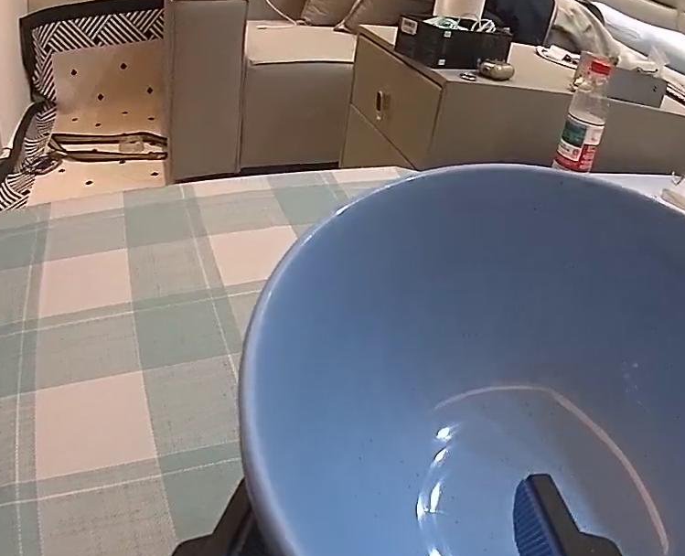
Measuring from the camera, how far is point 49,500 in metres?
0.265

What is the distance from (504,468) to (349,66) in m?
1.371

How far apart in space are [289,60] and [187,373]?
1.171 meters

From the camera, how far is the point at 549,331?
0.595 feet

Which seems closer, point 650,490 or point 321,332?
point 321,332

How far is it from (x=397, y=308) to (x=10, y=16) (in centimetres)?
187.0

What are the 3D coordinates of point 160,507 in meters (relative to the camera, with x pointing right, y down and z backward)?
(-0.101, 0.120, -0.274)

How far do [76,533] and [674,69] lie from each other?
249.5 centimetres

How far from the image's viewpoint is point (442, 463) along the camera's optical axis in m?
0.163

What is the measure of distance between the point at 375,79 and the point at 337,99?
0.348m

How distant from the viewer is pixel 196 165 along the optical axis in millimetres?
1448

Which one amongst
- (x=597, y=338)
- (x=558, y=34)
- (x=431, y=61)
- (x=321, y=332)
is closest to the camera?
(x=321, y=332)

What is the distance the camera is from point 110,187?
57.17 inches

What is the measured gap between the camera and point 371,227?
0.152 metres

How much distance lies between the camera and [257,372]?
105 mm

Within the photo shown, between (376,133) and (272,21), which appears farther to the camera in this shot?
(272,21)

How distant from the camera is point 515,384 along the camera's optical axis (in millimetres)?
182

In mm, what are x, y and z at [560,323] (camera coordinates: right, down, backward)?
(74, 15, -181)

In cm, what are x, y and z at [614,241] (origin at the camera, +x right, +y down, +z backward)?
(9.1, -1.4, -17.3)

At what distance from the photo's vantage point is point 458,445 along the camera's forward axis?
0.168 m

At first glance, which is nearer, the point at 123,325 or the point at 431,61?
the point at 123,325

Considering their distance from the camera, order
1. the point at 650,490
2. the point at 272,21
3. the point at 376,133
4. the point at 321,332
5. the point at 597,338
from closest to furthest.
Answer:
the point at 321,332
the point at 650,490
the point at 597,338
the point at 376,133
the point at 272,21

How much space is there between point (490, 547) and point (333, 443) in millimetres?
62
